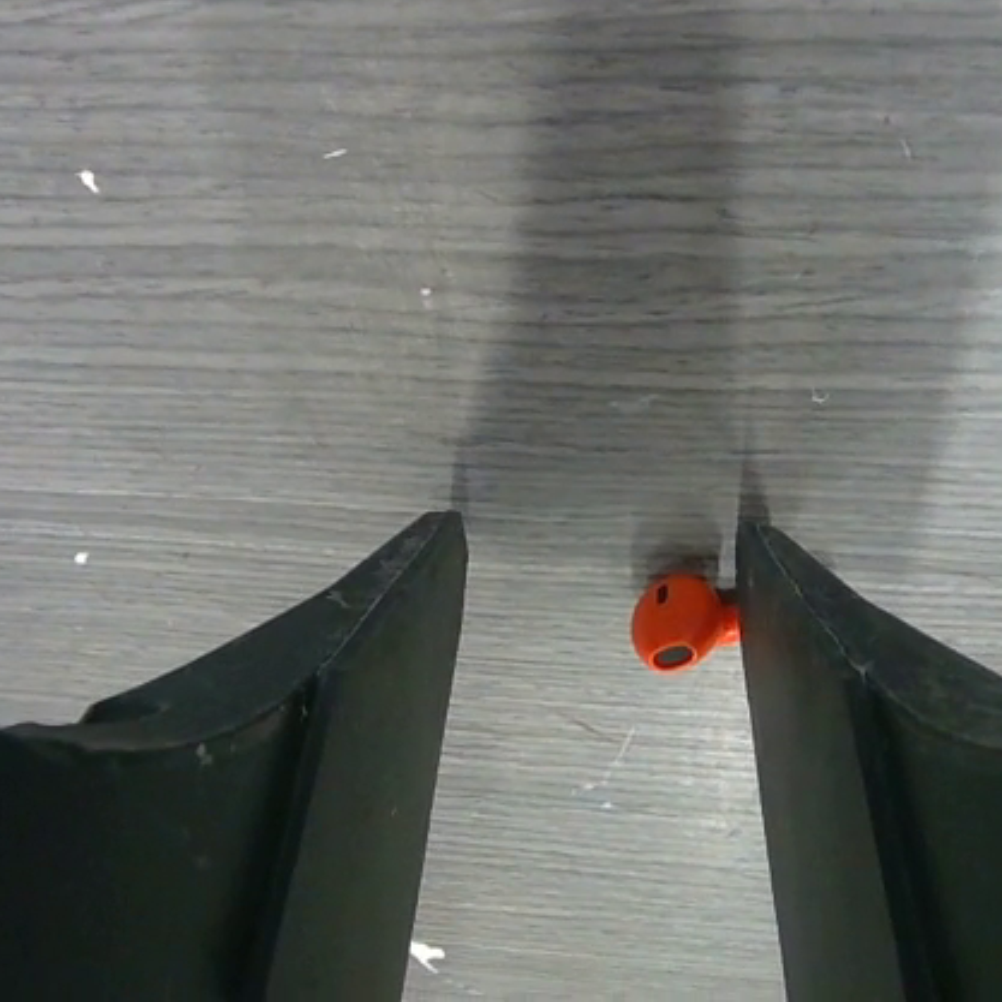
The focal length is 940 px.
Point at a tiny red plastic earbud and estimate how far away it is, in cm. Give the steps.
Pixel: (683, 618)
Edges: (686, 575), (686, 666)
Size in pixels = 666 - 575 = 91 px
Actual size ≈ 1.5 cm
Distance from the camera = focal length × actual size / size in pixels = 940 × 1.5 / 91 = 15.5 cm
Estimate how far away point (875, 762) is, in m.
0.073
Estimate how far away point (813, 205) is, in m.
0.121
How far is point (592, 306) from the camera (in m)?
0.132
